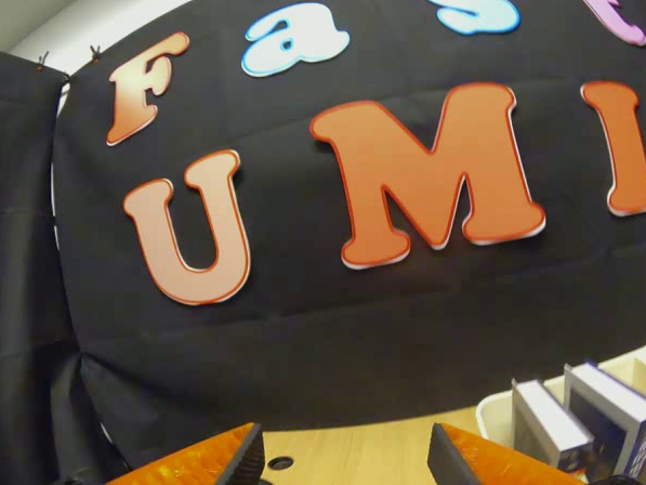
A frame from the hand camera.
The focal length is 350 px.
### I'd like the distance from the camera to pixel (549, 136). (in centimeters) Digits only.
48

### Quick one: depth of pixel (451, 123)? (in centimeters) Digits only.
54

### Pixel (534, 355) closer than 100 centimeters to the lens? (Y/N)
Y

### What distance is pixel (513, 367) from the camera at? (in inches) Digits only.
23

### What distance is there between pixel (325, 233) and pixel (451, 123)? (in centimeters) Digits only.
32

